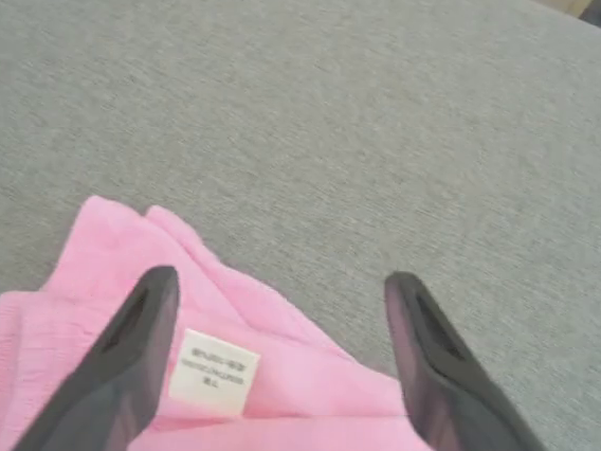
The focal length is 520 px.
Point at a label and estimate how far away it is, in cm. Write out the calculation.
Pixel: (213, 372)
Endpoints: (203, 407), (223, 341)
Size in the image = √((223 − 203)² + (407 − 341)²) = 69 px
True size ≈ 2.3 cm
Distance = focal length × true size / size in the image = 520 × 2.3 / 69 = 17.3 cm
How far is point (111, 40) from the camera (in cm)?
26.6
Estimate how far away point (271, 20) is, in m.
0.276
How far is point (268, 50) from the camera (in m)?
0.268
